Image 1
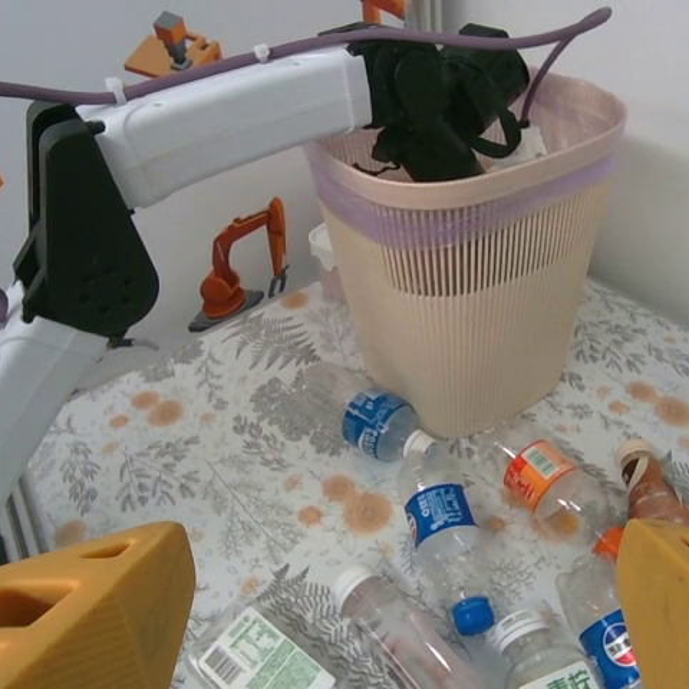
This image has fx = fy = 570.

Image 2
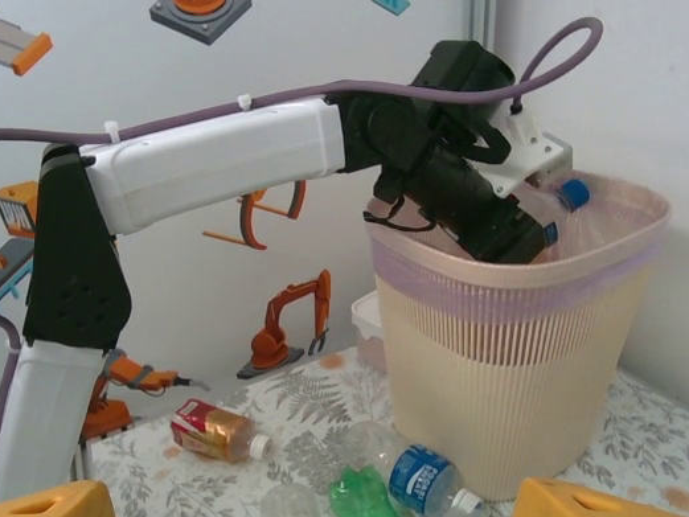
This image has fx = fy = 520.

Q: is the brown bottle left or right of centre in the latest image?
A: Left.
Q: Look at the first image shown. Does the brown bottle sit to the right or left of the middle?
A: Right.
